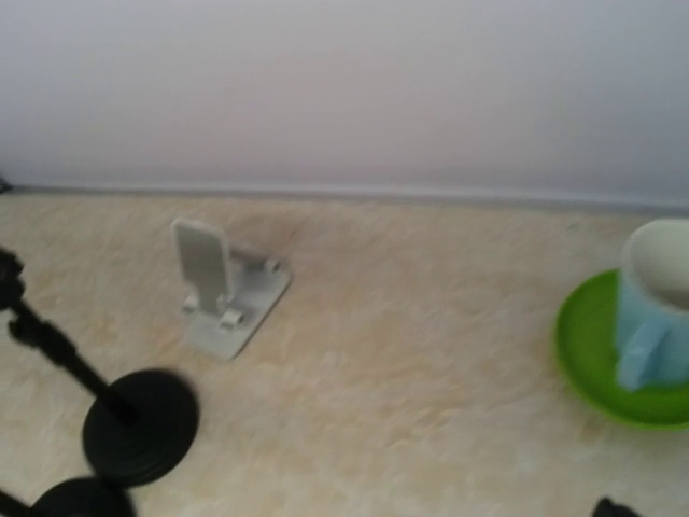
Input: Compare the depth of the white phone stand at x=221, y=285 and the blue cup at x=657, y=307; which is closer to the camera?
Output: the blue cup
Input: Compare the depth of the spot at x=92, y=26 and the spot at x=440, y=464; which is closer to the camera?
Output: the spot at x=440, y=464
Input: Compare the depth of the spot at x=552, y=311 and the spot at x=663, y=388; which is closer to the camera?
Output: the spot at x=663, y=388
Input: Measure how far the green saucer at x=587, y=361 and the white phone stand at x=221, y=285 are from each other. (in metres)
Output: approximately 0.310 metres
